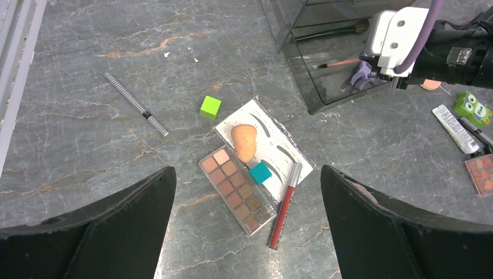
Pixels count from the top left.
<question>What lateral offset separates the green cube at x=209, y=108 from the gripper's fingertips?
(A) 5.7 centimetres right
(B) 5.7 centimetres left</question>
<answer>(B)</answer>
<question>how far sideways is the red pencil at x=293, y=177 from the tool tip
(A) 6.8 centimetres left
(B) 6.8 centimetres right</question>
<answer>(B)</answer>
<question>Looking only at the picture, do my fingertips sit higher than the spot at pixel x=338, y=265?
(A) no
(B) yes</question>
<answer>(B)</answer>
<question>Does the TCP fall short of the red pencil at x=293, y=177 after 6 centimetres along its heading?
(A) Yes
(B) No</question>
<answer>(A)</answer>
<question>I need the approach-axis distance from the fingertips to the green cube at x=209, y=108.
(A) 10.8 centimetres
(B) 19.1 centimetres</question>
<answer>(B)</answer>
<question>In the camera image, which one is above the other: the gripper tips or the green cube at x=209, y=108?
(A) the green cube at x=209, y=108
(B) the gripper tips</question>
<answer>(A)</answer>
